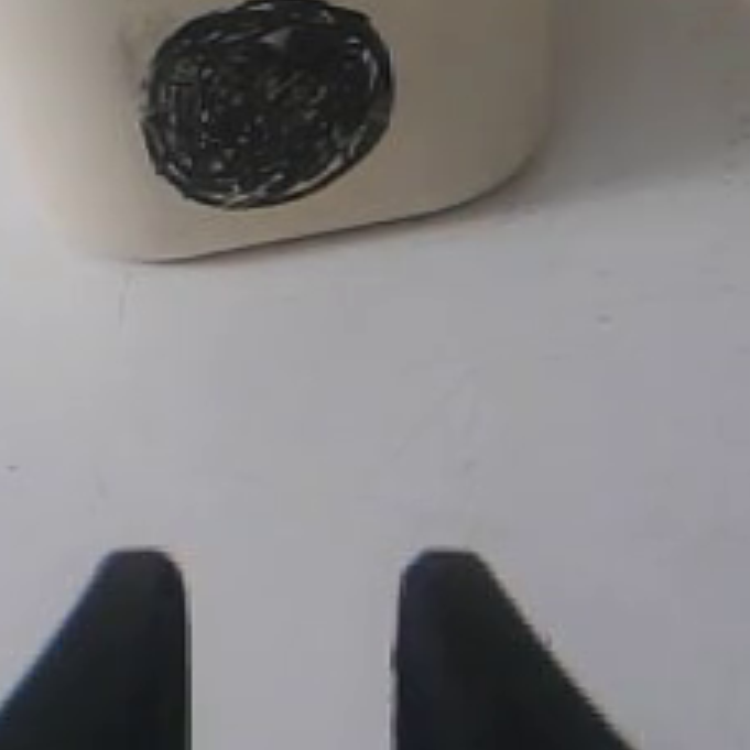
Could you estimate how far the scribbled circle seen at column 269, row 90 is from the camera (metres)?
I'd say 0.433 m.
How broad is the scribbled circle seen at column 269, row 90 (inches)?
Probably around 2.7 in.
